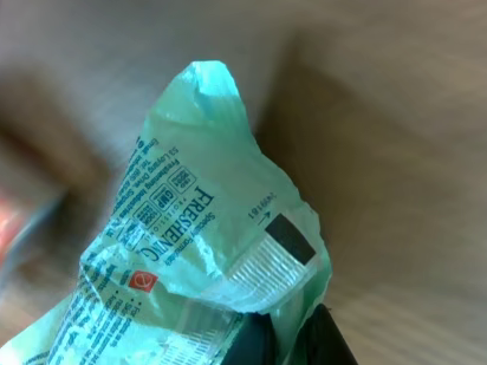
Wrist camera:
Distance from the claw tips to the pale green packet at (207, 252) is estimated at 3.1 cm.
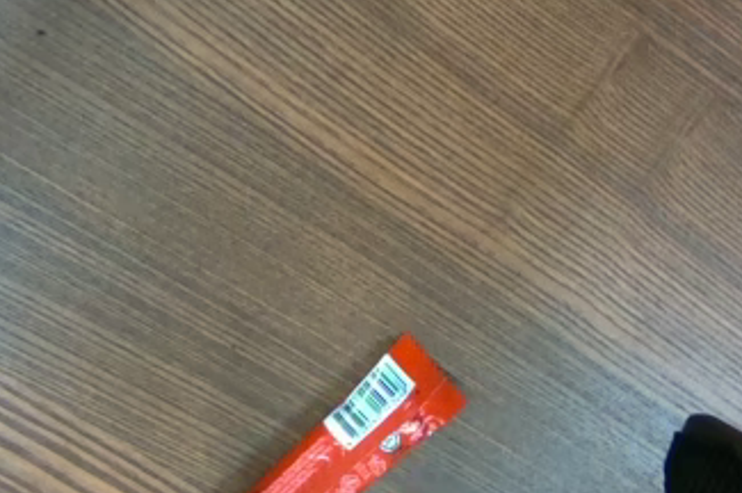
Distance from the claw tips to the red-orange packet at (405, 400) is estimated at 17.0 cm.
